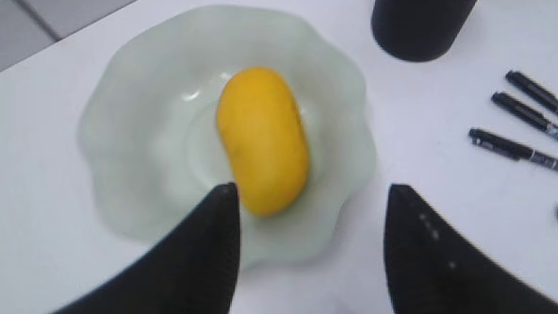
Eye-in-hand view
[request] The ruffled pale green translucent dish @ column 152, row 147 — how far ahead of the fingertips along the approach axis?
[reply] About 23.3 centimeters
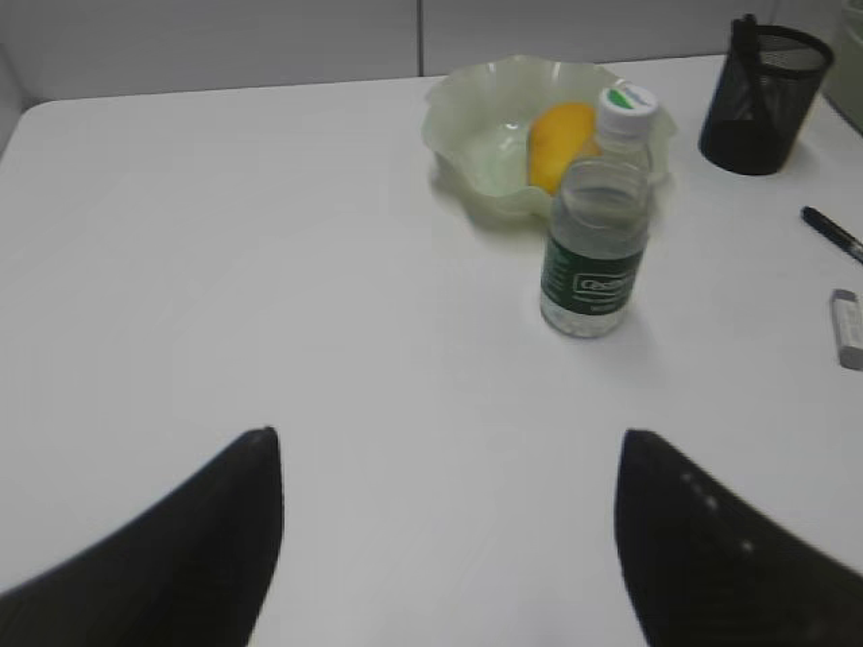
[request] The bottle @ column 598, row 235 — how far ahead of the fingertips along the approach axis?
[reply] About 28.0 centimeters
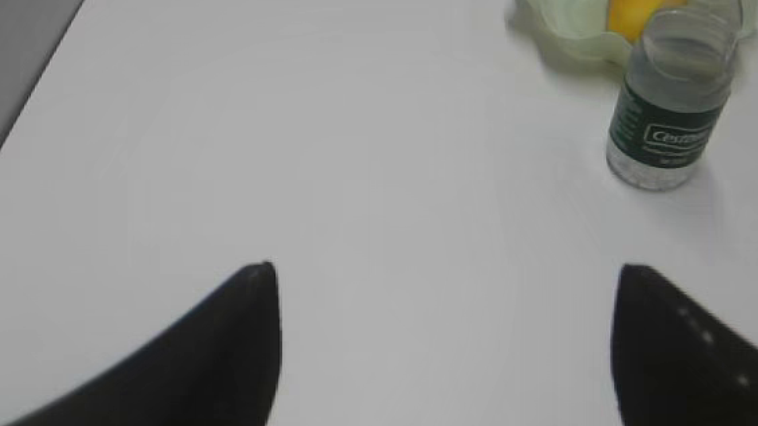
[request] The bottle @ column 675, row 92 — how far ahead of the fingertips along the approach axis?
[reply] About 26.8 centimeters
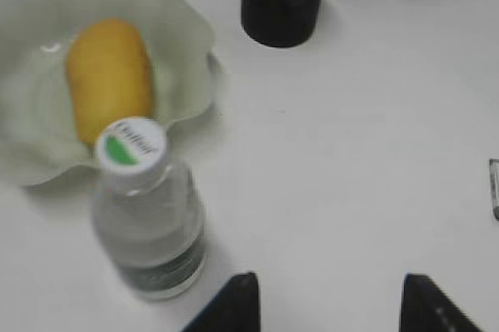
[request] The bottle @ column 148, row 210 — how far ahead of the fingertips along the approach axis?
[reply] About 14.6 centimeters
